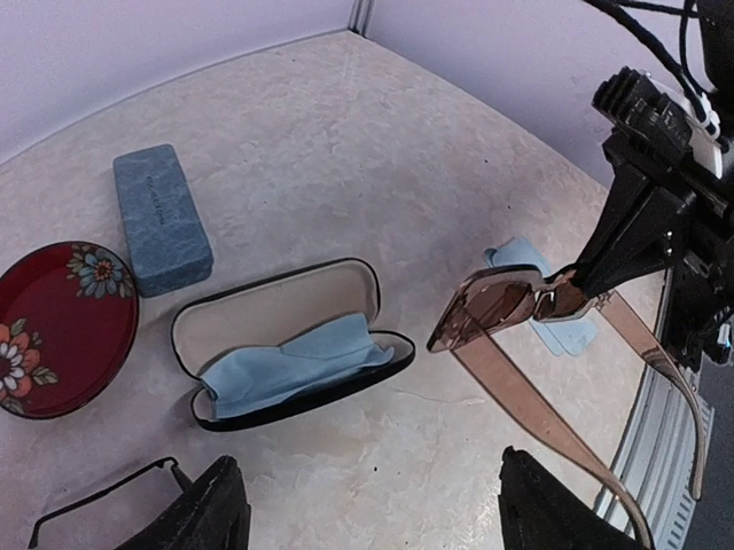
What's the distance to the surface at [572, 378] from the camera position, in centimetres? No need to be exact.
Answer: 34 cm
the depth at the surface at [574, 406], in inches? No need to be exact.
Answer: 13 in
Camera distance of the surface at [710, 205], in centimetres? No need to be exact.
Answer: 16 cm
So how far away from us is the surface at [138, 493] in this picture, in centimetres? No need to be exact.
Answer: 22 cm
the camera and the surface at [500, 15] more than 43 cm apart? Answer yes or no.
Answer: yes
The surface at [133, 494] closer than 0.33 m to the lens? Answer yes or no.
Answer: yes
